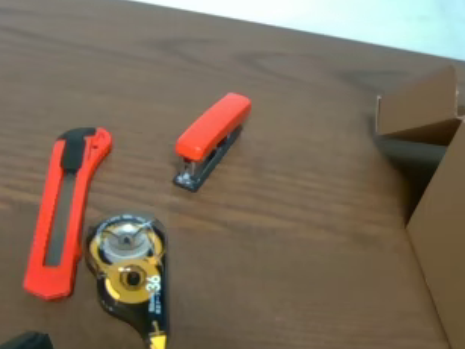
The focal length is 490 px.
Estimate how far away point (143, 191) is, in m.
0.339
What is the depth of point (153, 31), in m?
0.523
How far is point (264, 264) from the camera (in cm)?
31.4
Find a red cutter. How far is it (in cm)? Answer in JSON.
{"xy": [82, 147], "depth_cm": 34.2}
